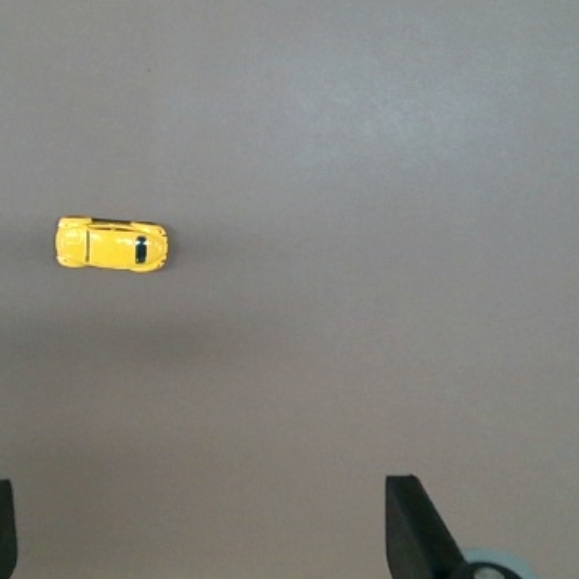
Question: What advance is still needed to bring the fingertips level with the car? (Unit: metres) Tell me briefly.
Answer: The car: 0.422 m.

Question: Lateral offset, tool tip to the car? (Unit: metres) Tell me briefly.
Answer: Maybe 0.127 m left.

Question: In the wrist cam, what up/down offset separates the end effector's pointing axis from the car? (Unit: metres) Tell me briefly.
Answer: Approximately 0.025 m up.

